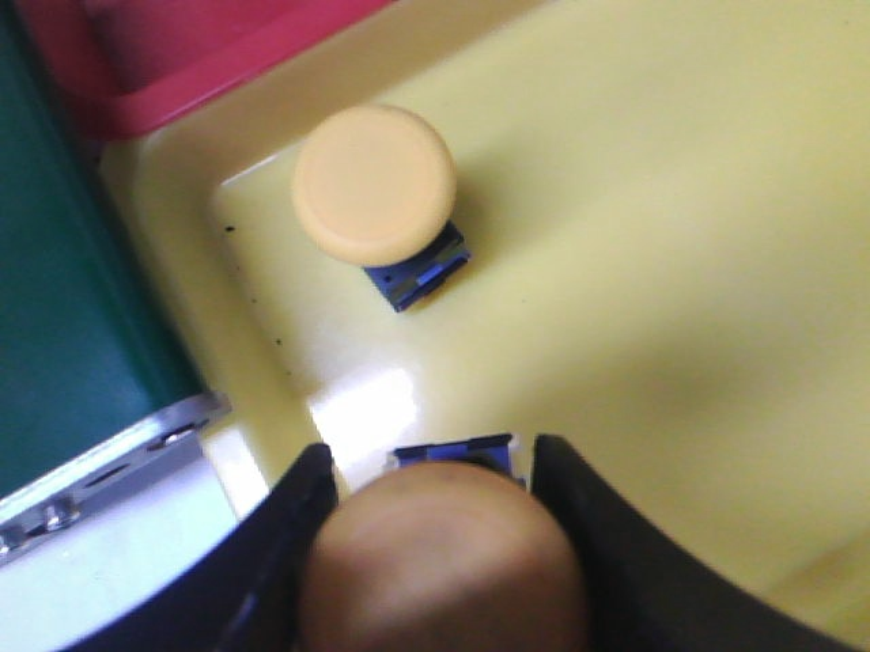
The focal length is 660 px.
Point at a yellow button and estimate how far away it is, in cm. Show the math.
Position in the image: (375, 170)
Opposite edges: (292, 185), (454, 185)
Span in the image = 454 - 292 = 162 px
Actual span: about 3.9 cm
Distance from the camera = focal length * actual span / span in the image = 660 * 3.9 / 162 = 15.9 cm
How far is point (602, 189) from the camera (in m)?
0.233
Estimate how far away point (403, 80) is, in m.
0.240
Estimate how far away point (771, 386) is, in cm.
21.9
